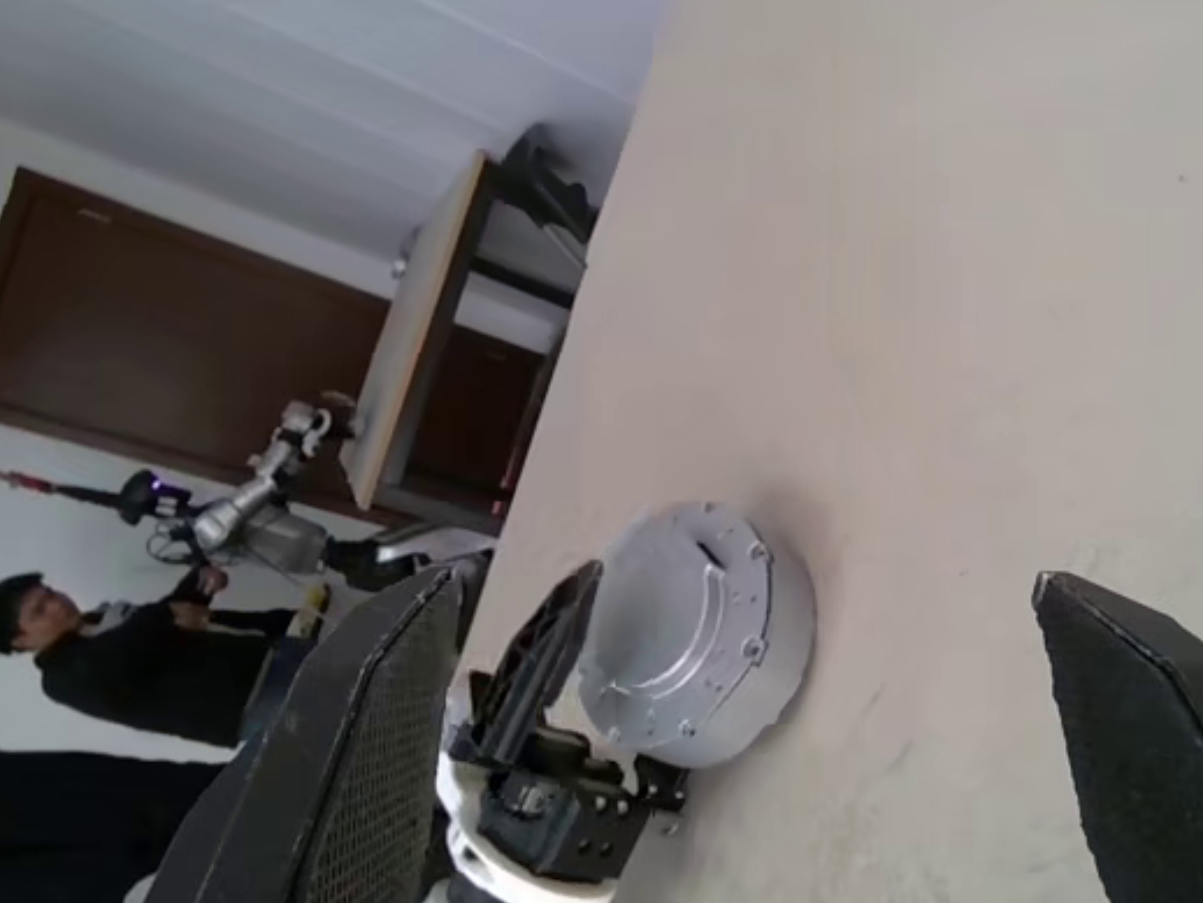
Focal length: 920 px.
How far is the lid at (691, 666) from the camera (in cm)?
30.4
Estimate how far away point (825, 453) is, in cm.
31.9
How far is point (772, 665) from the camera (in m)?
0.285
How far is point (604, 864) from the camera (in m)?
0.301
